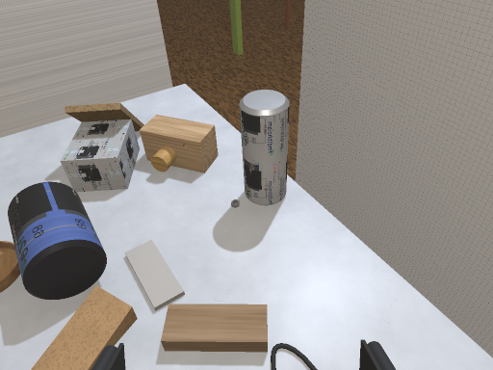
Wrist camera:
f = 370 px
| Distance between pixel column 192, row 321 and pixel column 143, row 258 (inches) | 4.1 inches |
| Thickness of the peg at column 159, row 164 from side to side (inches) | 1.0 inches |
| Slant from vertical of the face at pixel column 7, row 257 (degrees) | 90° |
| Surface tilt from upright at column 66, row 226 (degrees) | 64° |
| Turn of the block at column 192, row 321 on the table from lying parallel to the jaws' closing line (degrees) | 3° |
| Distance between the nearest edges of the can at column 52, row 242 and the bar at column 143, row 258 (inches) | 1.0 inches |
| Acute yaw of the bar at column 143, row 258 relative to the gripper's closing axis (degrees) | 57° |
